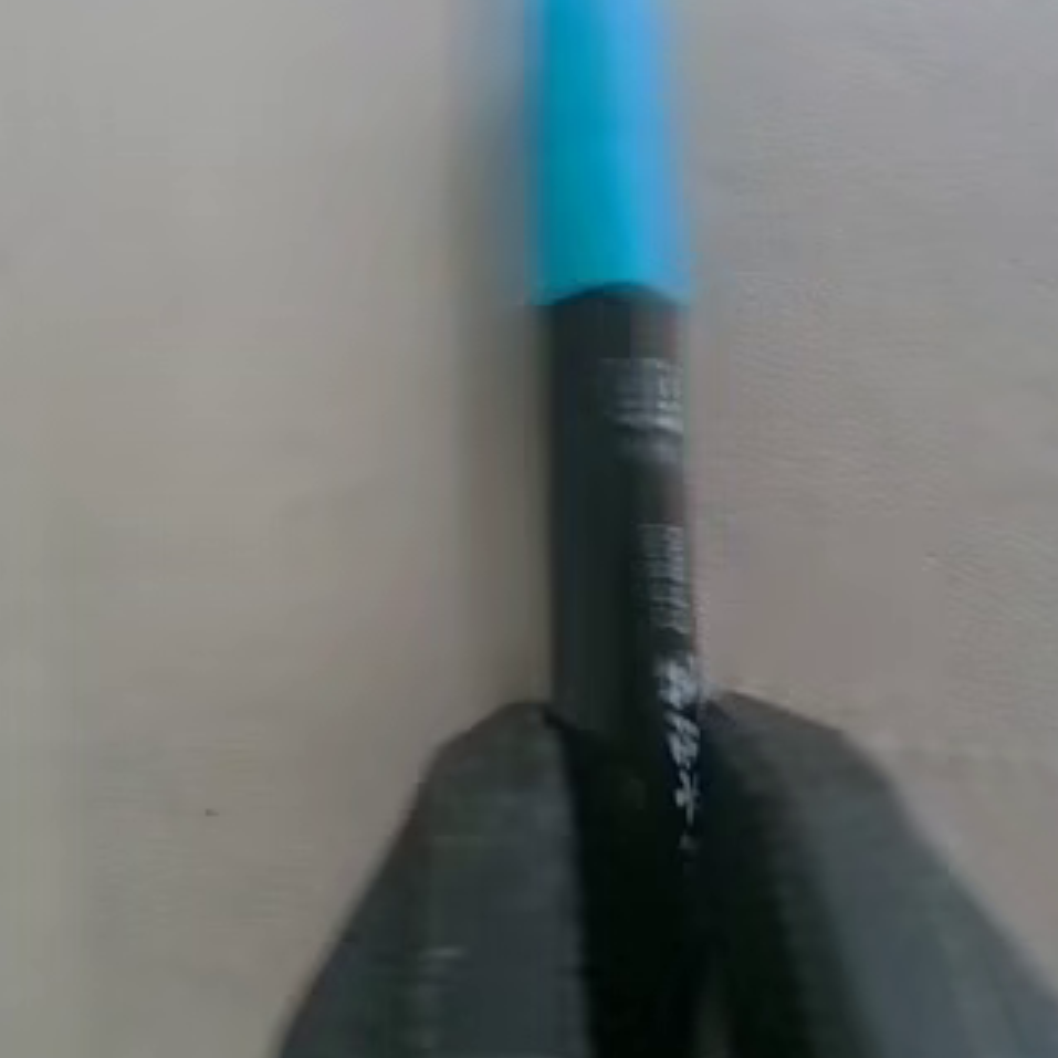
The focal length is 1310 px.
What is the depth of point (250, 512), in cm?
10.6
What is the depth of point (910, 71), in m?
0.106
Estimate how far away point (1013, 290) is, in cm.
10.3
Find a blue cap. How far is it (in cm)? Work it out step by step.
Position in the image: (608, 177)
Edge pixels: (538, 111), (668, 111)
Size in pixels = 668 - 538 = 130 px
Real size ≈ 1.0 cm
Depth = focal length × real size / size in pixels = 1310 × 1.0 / 130 = 10.1 cm
